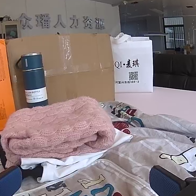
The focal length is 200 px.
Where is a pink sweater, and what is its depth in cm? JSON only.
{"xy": [59, 125], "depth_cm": 33.2}
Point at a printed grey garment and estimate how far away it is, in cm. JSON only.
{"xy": [158, 155], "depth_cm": 30.5}
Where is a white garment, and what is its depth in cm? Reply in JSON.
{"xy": [75, 163], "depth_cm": 34.4}
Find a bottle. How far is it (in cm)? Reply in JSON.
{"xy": [33, 80], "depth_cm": 56.1}
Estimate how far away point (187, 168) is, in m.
0.275
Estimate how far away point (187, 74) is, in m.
1.665
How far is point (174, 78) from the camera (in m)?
1.776
